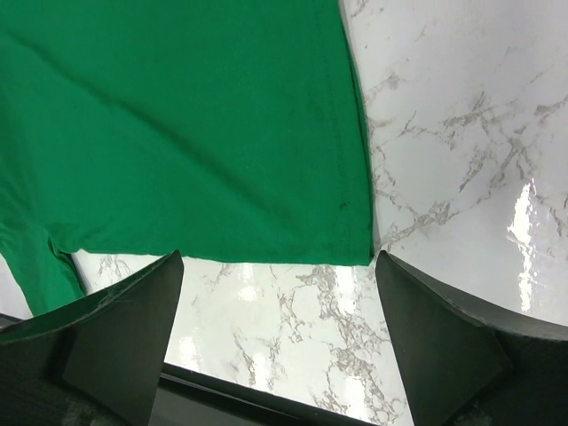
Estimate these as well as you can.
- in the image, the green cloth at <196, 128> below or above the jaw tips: Above
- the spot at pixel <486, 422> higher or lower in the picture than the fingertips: Lower
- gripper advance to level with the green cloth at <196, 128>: 15.8 cm
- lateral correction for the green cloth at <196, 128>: Left
